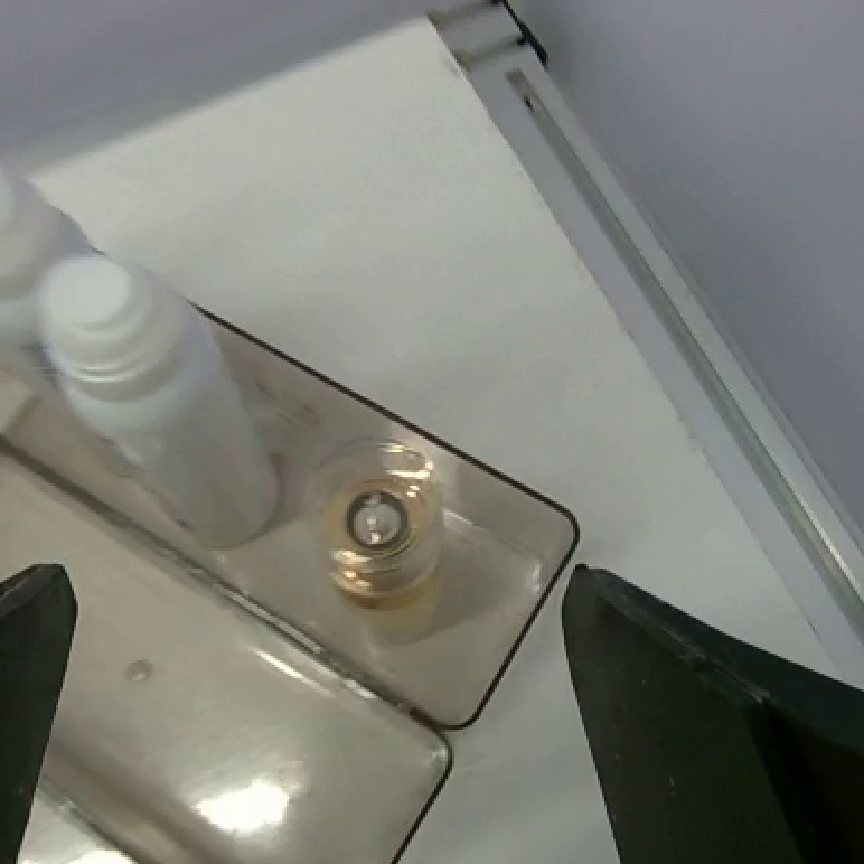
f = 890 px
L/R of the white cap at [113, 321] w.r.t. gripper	Left
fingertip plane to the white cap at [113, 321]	7.6 centimetres
